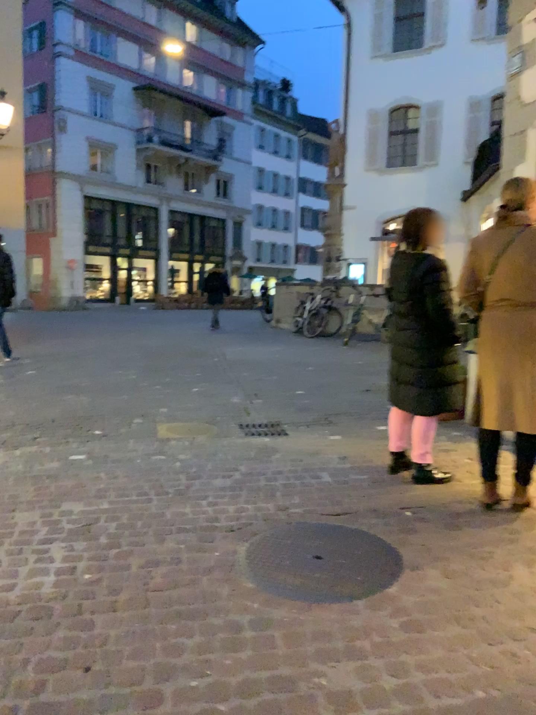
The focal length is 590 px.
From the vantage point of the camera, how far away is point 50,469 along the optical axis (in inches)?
148

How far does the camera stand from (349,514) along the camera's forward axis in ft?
10.2

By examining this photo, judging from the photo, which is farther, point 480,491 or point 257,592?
point 480,491

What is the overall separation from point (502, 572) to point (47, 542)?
2018mm

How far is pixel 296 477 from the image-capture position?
144 inches

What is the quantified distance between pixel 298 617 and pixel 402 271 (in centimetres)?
204

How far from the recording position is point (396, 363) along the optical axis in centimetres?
355

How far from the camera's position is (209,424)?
4840 mm

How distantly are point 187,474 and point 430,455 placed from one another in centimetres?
157

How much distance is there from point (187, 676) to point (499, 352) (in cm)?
206

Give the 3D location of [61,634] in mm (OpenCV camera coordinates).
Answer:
(-719, 995, 2080)

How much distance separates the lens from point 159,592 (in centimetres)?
234

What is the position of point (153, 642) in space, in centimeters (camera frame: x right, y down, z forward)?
(-39, 99, 202)

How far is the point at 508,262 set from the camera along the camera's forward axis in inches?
116

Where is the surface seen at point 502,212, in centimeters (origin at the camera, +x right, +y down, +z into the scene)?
(121, -71, 306)

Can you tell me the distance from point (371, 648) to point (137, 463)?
2.27 metres

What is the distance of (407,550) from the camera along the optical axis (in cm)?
269

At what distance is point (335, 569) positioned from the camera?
2.53 meters

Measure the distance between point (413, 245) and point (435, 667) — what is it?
223 cm
